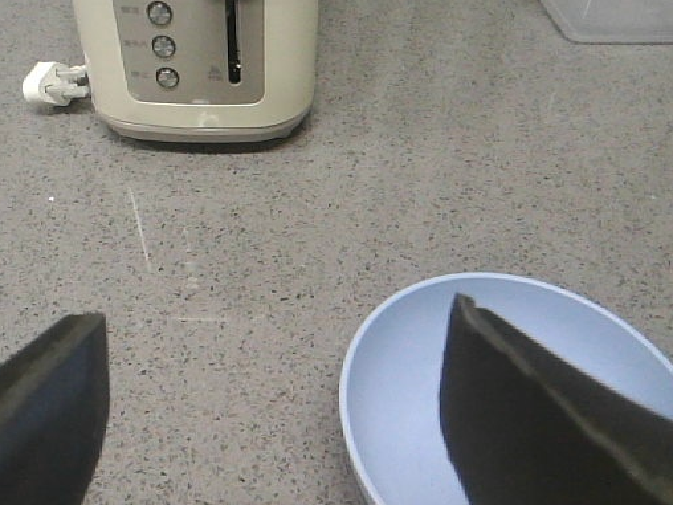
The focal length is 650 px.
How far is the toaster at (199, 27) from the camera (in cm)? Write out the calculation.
Actual size ≈ 13.9 cm
Opposite edges: (78, 27), (315, 27)
Size in the image = 315 − 78 = 237 px
Distance = focal length × actual size ÷ size in the image = 650 × 13.9 ÷ 237 = 38.1 cm
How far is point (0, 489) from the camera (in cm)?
7.5
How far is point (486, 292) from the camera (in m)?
0.288
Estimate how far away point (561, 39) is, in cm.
55.1
